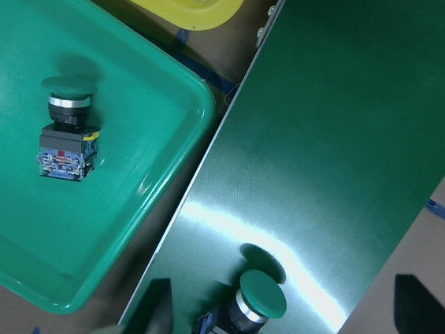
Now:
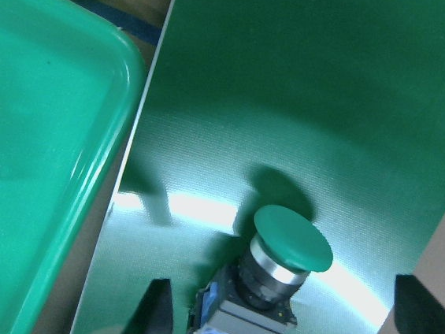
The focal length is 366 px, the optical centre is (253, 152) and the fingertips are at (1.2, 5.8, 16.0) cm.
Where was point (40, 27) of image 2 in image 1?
[149, 71]
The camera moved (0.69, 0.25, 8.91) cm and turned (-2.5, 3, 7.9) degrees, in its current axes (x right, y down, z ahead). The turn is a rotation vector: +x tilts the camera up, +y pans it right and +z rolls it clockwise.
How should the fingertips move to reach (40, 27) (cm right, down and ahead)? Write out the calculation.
In image 1: (149, 71)
Lens distortion: small
Without the rotation = (149, 71) rotated by (2.5, -3, -7.9) degrees = (115, 69)
Parallax in x = 115 - 40 = 75 px
Pixels from centre = 115 - 253 = -138 px
Depth = (focal length * move right - pixels from centre * move ahead) / parallax = (366 * 0.69 - (-138) * 8.91) / 75 = (252.54 - (-1229.58)) / 75 = 1482.12 / 75 = 19.8 cm
Right of the camera = (x - centre x) * depth / focal length = (40 - 253) * 19.8 / 366 = -11.5 cm
Down from the camera = (y - centre y) * depth / focal length = (27 - 152) * 19.8 / 366 = -6.8 cm
Offset = (right, down, depth) - fingertips = (-11.5, -6.8, 19.8) - (1.2, 5.8, 16.0) = (-12.7, -12.6, 3.8) cm
Between the fingers? no
